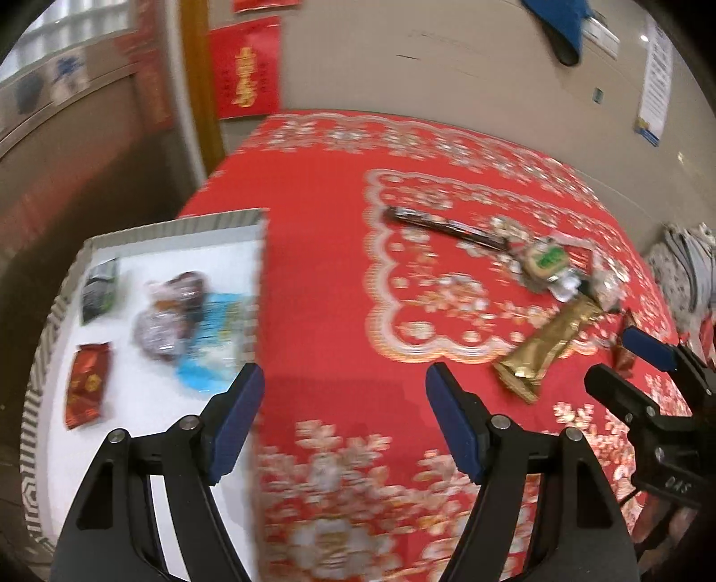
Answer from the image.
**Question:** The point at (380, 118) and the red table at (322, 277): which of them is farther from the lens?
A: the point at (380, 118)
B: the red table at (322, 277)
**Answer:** A

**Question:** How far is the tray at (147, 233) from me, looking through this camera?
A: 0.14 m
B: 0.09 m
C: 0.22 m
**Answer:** C

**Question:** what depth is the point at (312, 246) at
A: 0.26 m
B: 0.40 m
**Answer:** A

